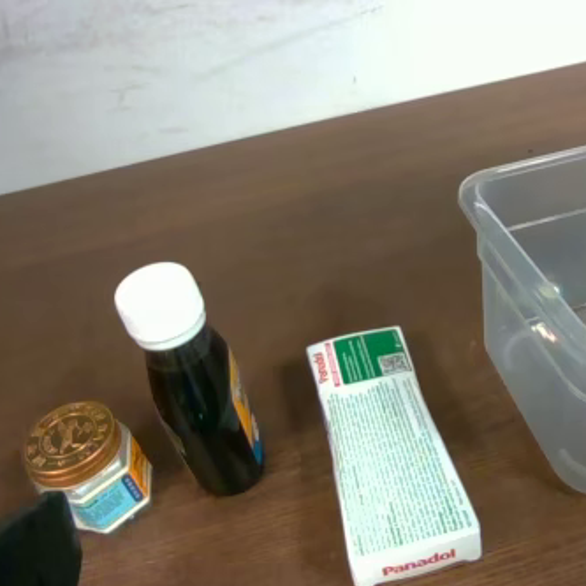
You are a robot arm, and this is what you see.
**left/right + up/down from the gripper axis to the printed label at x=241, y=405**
left 5.1 centimetres; down 7.3 centimetres

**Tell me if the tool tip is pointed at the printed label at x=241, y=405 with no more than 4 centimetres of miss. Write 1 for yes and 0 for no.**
0

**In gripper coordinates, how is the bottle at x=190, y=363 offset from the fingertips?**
left 6.4 centimetres; down 4.0 centimetres; forward 12.0 centimetres

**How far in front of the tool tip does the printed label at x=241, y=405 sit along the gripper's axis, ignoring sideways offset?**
13.9 centimetres

